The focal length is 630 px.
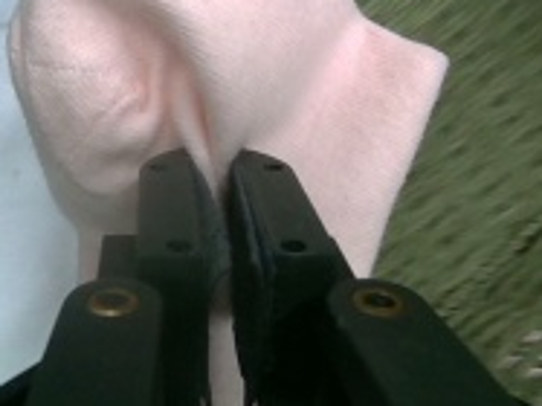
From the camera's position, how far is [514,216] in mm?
254

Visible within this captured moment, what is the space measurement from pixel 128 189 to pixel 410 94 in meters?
0.066

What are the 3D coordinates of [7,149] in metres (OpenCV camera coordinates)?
(-0.071, -0.014, 0.161)

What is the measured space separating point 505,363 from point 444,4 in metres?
0.131

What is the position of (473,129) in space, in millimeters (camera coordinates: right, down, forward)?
(73, -28, 250)

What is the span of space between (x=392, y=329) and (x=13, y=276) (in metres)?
0.118

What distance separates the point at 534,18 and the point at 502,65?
0.082ft

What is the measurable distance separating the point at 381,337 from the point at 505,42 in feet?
0.711

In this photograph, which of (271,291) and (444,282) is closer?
(271,291)

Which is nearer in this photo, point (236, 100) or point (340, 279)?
point (340, 279)

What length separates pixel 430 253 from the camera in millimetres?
240

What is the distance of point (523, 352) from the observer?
0.645ft

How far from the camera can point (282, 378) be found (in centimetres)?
8.5

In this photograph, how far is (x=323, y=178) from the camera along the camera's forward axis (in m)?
0.139

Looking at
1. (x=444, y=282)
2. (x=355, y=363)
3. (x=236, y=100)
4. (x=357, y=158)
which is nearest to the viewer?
(x=355, y=363)

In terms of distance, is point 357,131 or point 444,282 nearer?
point 357,131

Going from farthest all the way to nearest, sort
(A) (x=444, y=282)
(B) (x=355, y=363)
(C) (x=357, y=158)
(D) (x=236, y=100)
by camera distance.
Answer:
(A) (x=444, y=282) > (C) (x=357, y=158) > (D) (x=236, y=100) > (B) (x=355, y=363)

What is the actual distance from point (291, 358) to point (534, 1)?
8.97 inches

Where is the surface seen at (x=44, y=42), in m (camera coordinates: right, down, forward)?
(-0.038, -0.027, 0.099)

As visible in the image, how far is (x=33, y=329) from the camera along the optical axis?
156 mm

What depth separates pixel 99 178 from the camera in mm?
121

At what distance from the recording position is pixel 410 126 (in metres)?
0.145

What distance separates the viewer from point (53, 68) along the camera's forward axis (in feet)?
0.330
